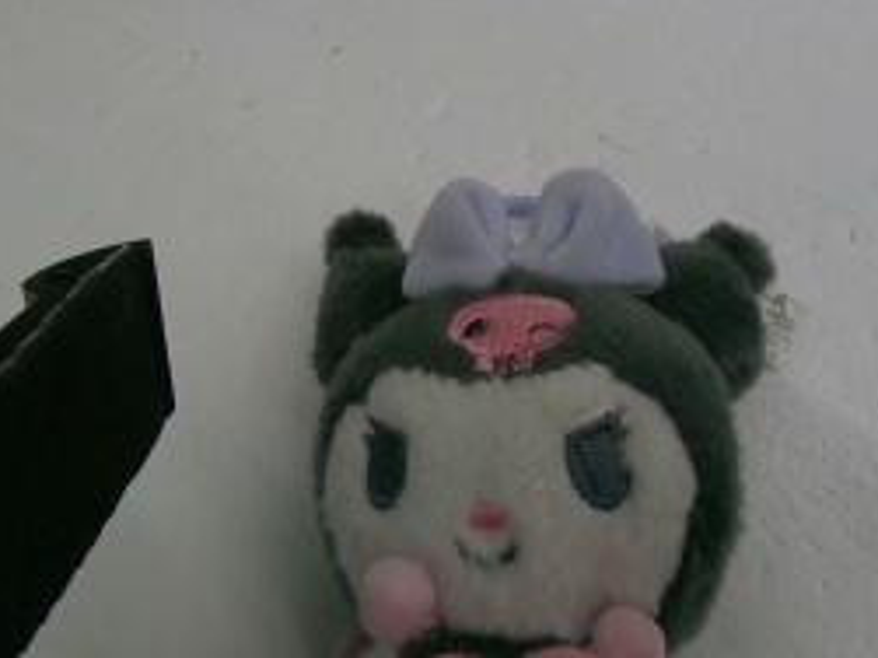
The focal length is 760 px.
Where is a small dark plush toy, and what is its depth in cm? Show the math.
Pixel: (540, 362)
Edge pixels: (323, 414), (729, 414)
Size in the image = 729 − 323 = 406 px
True size ≈ 5.8 cm
Depth = focal length × true size ÷ size in the image = 760 × 5.8 ÷ 406 = 10.9 cm
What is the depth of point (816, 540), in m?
0.138
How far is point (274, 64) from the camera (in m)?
0.228
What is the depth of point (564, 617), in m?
0.089
